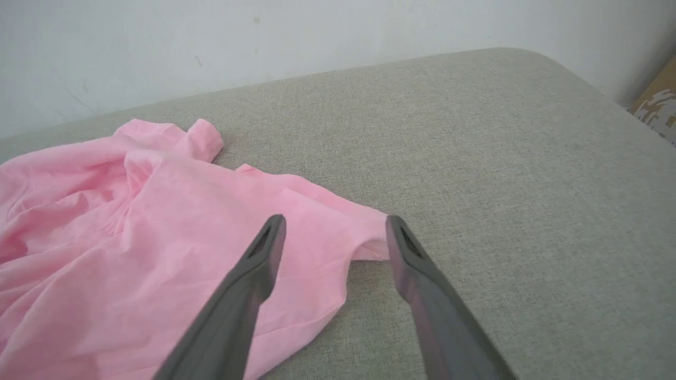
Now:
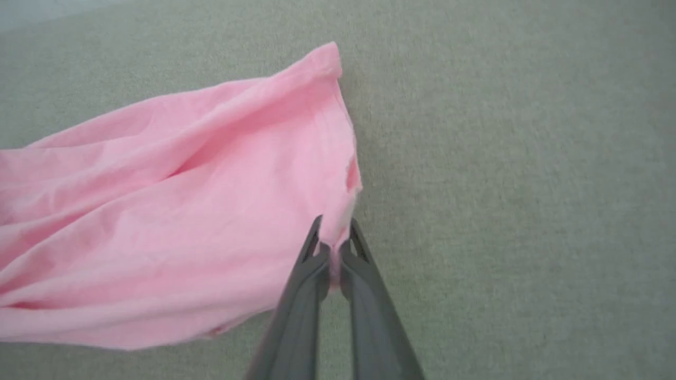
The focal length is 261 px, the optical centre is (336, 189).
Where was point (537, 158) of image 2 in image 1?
[430, 183]
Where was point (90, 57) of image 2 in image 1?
hidden
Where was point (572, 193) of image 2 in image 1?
[460, 204]
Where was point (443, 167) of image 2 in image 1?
[359, 197]
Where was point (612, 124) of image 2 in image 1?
[486, 154]
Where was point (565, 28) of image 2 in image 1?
[446, 99]
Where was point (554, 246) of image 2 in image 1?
[452, 245]
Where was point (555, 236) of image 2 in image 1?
[451, 237]
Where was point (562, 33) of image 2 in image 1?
[443, 103]
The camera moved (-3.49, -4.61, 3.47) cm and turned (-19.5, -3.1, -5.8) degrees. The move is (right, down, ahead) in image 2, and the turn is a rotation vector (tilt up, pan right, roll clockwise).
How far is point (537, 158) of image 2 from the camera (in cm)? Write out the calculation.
Same point in image 1: (430, 183)
Lens distortion: small
With the camera's turn undone = (430, 183) rotated by (19.5, 3.1, 5.8) degrees = (458, 100)
Parallax in x = 458 − 537 = -79 px
Pixels from centre = 458 − 336 = 122 px
Depth = (focal length × move right − pixels from centre × move ahead) ÷ parallax = (261 × (-3.49) − 122 × 3.47) ÷ (-79) = (-910.89 − 423.34) ÷ (-79) = -1334.23 ÷ (-79) = 16.9 cm
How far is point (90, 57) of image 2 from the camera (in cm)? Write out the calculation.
Same point in image 1: hidden, so can't triangulate
Depth ≈ 24.4 cm
